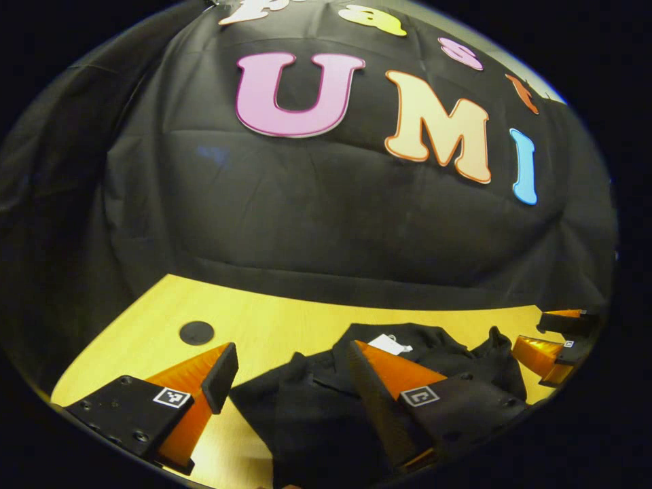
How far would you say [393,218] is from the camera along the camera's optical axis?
43.3 centimetres

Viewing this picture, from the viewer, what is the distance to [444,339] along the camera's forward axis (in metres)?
0.277

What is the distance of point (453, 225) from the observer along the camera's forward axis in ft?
1.471

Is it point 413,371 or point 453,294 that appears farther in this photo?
point 453,294

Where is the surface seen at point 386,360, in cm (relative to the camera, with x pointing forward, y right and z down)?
(10.8, 3.9, 7.8)

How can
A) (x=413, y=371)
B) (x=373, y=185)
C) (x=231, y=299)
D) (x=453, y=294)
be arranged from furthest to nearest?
1. (x=453, y=294)
2. (x=373, y=185)
3. (x=231, y=299)
4. (x=413, y=371)

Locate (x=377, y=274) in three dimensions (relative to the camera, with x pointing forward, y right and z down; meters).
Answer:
(0.470, 0.116, 0.074)

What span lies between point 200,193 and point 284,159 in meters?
0.196

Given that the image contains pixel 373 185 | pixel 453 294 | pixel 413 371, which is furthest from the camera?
pixel 453 294

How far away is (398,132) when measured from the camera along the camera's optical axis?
15.09 inches

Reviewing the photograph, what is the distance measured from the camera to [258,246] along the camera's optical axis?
0.430m

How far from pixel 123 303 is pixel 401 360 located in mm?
728

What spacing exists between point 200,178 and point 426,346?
555 millimetres

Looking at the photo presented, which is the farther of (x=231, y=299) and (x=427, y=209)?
(x=427, y=209)

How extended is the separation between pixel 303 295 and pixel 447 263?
1.193 feet

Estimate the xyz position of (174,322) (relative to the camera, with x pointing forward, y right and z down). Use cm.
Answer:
(21.2, -19.4, 11.7)

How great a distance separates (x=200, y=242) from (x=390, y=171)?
443mm

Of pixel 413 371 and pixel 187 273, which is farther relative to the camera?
pixel 187 273

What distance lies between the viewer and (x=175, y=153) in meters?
0.355

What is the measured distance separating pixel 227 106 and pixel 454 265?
2.242 feet

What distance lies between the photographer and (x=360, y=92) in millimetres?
353

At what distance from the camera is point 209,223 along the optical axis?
16.06 inches

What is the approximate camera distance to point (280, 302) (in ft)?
1.090
